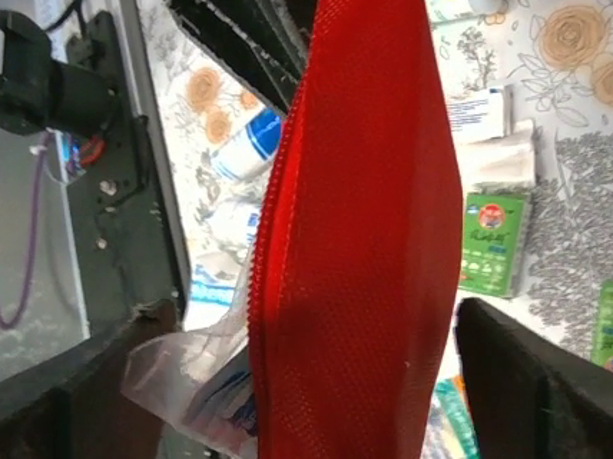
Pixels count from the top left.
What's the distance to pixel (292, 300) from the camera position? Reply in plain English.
0.109 metres from the camera.

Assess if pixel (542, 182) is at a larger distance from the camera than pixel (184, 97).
No.

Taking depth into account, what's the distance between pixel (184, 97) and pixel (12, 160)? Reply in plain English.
Around 0.272 metres.

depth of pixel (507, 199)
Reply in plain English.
It's about 0.363 metres away.

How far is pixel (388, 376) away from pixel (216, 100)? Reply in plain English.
About 0.449 metres, straight-line.

